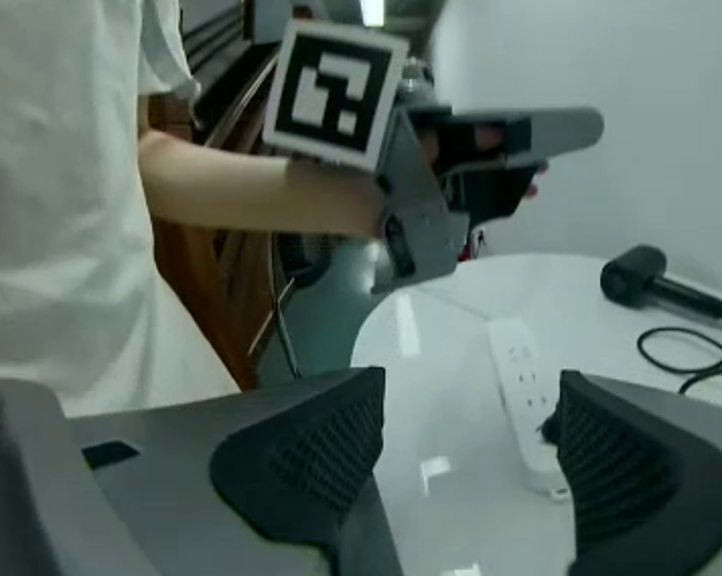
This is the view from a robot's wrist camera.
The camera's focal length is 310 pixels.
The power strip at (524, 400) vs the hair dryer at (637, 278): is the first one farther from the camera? no
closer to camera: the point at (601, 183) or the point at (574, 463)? point at (574, 463)
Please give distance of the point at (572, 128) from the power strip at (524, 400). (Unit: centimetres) 22.0
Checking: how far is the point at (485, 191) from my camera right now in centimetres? 19.3
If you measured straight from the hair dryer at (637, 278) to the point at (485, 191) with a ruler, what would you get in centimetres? 30.6
